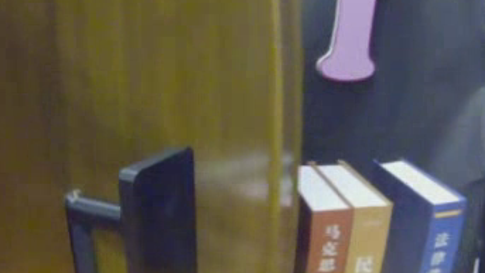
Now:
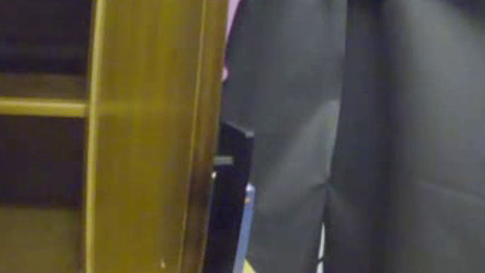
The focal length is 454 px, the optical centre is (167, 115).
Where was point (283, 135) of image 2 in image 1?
[435, 129]
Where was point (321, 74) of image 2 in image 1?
[468, 59]
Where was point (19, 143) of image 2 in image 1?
hidden
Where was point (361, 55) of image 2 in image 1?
out of view
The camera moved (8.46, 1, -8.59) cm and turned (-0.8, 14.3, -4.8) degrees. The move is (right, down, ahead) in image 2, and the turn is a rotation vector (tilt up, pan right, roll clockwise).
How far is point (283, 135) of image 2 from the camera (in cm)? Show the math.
In image 1: (435, 129)
Lens distortion: too large to triangulate
Estimated depth ≈ 115.0 cm
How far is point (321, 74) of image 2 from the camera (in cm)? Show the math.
In image 1: (468, 59)
Lens distortion: too large to triangulate
Estimated depth ≈ 112.9 cm
